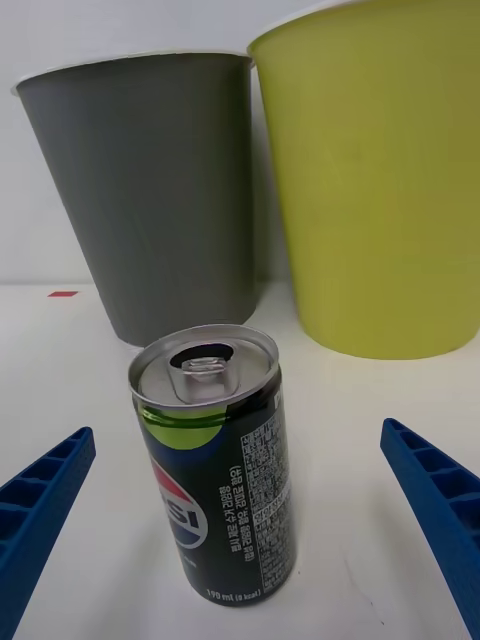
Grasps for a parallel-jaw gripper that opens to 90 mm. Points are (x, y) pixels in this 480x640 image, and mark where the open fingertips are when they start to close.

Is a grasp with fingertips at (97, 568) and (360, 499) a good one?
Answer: No

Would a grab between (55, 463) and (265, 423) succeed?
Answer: No

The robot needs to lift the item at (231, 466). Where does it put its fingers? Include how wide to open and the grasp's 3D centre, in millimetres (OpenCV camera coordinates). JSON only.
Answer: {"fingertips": [[114, 444], [307, 403]], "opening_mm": 74, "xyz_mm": [-8, 38, 148]}

